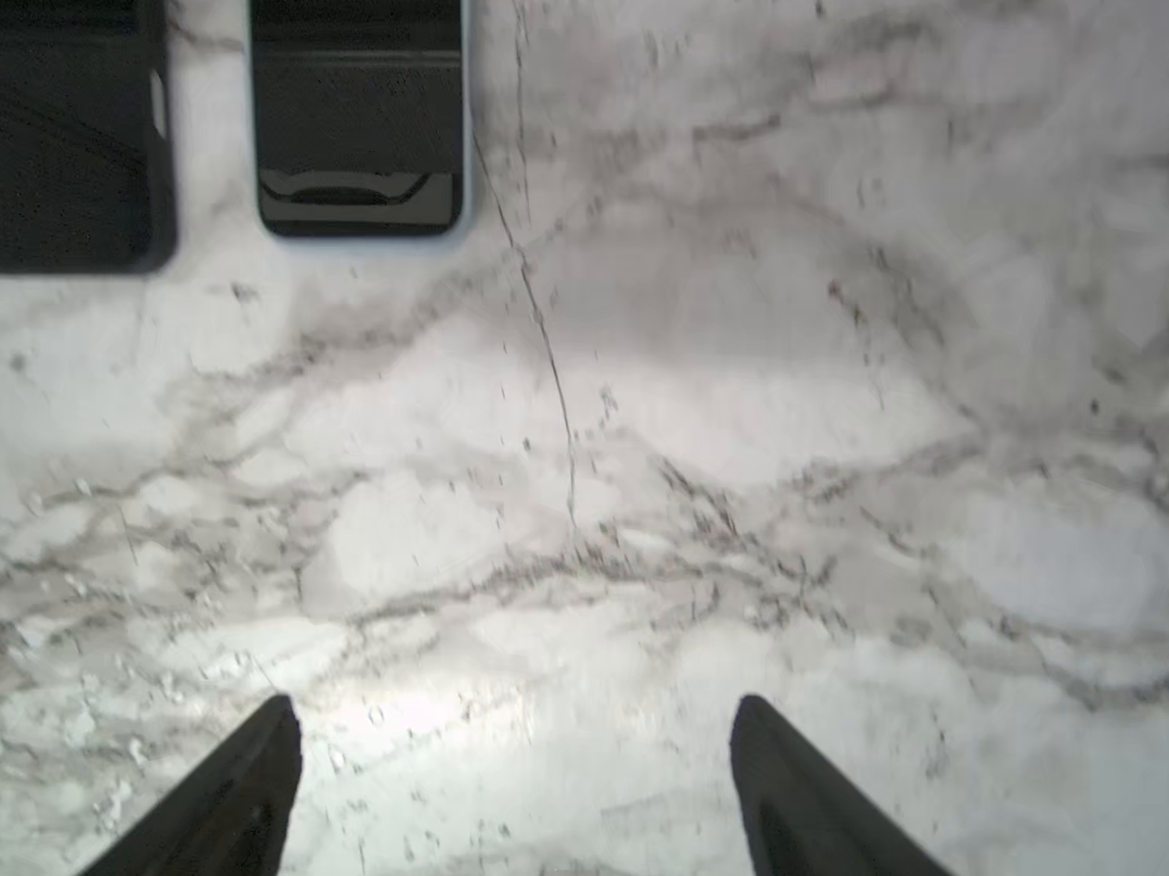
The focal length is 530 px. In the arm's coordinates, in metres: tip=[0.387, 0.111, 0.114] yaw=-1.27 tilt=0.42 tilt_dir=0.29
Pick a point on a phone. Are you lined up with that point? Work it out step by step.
Phone: at (48, 51)
Where the gripper would land: (513, 562)
Offset right in the image: about -0.151 m
Offset up in the image: about 0.163 m
Image right, in the arm's axes = (cos(yaw), sin(yaw)) = (cos(-1.27), sin(-1.27)) = (0.296, -0.955)
Image up, in the arm's axes = (-sin(yaw), cos(yaw)) = (0.955, 0.296)
Move = offset right * image right + offset up * image up = -0.151 * (0.296, -0.955) + 0.163 * (0.955, 0.296) = (0.111, 0.192) m
New position = tip + move = (0.387, 0.111) + (0.111, 0.192) = (0.498, 0.303) m
Length of the move = sqrt(0.111^2 + 0.192^2) = 0.222 m
Lined up (within 0.02 m)? 0.222 >= 0.02, so no
